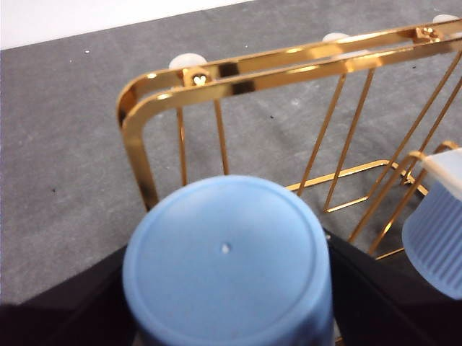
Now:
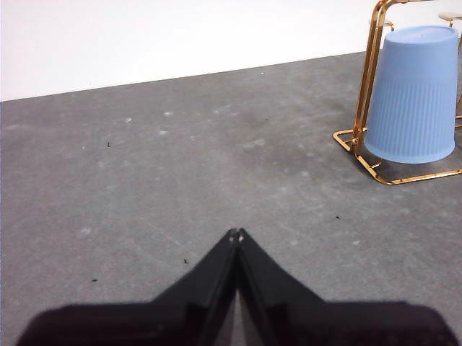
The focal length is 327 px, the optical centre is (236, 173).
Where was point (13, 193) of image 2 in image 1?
out of view
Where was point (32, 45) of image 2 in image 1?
out of view
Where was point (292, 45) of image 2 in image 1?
[144, 14]
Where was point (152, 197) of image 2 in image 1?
out of view
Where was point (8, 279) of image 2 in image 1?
out of view
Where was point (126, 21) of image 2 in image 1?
out of view
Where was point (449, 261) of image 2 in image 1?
out of view
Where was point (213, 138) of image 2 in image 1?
out of view
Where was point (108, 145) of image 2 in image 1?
out of view
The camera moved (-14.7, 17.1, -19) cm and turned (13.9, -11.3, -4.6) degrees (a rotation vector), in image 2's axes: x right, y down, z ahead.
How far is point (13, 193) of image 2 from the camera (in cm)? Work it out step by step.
Match in image 1: out of view, so can't triangulate
Depth ≈ 38.3 cm
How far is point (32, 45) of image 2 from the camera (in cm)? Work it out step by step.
Match in image 1: out of view, so can't triangulate
Depth ≈ 62.0 cm
